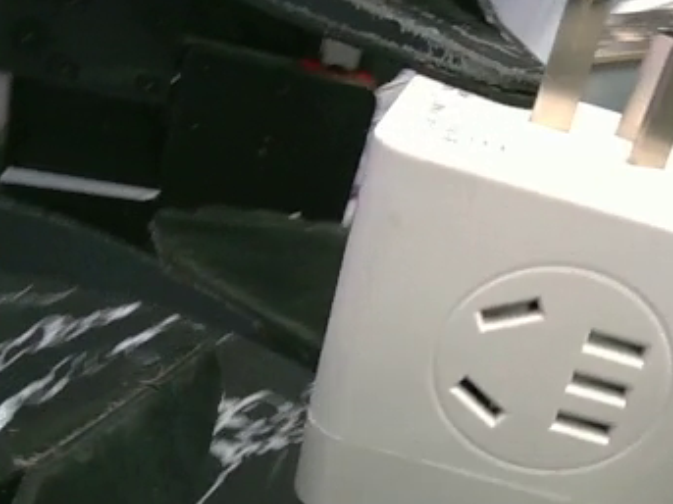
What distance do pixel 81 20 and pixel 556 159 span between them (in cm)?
11.4

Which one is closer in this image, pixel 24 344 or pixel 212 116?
pixel 212 116

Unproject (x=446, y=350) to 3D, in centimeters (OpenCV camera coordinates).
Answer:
(1.5, 1.3, 10.0)

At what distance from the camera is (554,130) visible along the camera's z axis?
0.11 meters

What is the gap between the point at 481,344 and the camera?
0.323 ft

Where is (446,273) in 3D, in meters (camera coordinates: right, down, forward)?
(0.014, 0.003, 0.096)

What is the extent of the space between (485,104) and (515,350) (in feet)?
0.13

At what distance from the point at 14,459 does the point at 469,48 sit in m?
0.09

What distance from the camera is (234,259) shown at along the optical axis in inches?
6.84

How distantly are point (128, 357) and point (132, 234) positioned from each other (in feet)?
1.51

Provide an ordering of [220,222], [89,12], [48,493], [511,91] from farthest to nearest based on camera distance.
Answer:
[220,222]
[89,12]
[511,91]
[48,493]

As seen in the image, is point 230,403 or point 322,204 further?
point 230,403

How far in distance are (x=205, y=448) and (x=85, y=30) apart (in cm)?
9.1

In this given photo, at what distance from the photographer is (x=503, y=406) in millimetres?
101

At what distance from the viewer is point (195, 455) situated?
141 millimetres

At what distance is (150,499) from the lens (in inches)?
4.73

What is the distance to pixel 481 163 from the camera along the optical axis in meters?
0.09

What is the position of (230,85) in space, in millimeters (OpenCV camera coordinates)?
(-24, -38, 183)

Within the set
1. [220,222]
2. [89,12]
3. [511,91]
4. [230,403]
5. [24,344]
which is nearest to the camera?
[511,91]

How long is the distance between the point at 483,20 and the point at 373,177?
68mm

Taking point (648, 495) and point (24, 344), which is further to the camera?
point (24, 344)

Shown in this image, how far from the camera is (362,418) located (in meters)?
0.10

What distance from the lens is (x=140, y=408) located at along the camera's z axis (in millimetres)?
117
